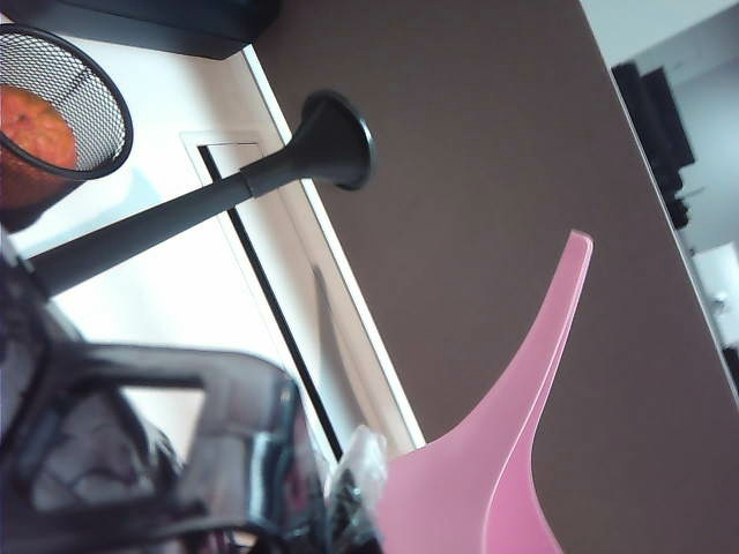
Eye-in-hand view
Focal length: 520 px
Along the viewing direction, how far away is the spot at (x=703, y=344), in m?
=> 0.459 m.
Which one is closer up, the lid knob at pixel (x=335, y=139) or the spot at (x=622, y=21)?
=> The lid knob at pixel (x=335, y=139).
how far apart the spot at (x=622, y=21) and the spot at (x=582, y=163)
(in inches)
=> 74.4 in.
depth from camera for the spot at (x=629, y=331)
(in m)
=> 0.486 m.
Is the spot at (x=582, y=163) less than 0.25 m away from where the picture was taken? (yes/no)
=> No.
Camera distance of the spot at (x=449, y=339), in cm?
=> 58.5 cm.
